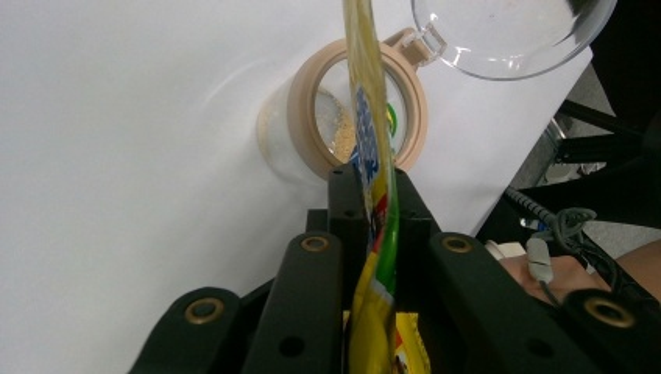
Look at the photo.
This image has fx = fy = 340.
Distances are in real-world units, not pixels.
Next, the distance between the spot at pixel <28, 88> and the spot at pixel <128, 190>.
7.7 centimetres
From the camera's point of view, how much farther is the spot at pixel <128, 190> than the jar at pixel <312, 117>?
4.9 centimetres
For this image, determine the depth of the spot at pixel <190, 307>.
5.9 centimetres
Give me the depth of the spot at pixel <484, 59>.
17.2 centimetres
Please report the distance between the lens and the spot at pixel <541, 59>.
15.6 centimetres
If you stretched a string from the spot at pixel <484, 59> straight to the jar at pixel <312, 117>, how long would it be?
9.3 centimetres
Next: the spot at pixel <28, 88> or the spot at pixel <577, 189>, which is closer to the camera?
the spot at pixel <28, 88>
